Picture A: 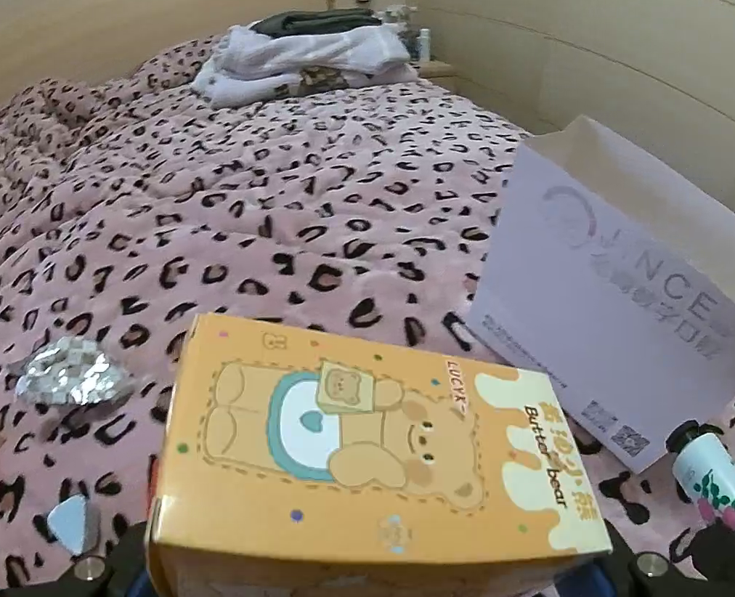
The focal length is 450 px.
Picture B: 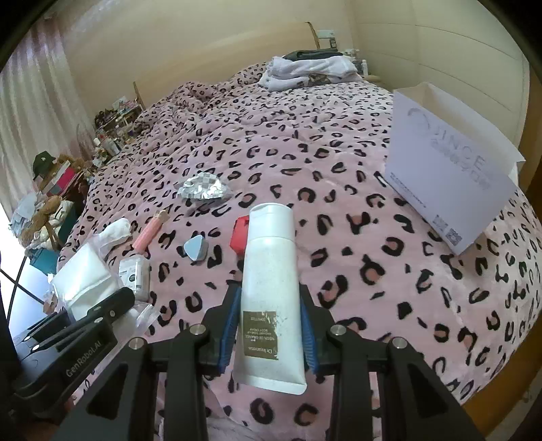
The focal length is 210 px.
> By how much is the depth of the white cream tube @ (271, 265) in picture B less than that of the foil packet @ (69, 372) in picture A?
20.2 cm
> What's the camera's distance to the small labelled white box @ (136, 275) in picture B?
Around 31.2 cm
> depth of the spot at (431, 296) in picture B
Around 20.0 cm
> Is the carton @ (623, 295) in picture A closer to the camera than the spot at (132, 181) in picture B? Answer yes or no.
Yes
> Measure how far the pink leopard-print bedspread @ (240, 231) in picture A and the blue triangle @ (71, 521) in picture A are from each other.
Around 36.5 cm
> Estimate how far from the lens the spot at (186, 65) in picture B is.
Around 119.2 cm
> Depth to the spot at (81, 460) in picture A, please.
Around 28.7 cm
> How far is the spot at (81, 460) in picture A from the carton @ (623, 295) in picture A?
Around 40.3 cm
